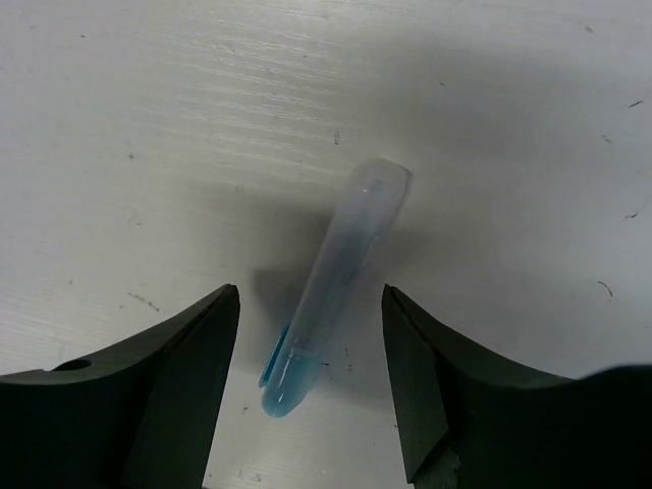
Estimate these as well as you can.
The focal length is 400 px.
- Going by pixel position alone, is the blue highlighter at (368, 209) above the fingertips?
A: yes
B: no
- A
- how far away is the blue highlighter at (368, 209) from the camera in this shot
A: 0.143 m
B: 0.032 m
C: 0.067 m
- A
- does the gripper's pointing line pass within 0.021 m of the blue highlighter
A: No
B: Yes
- A
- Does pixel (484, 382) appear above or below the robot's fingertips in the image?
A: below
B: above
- A
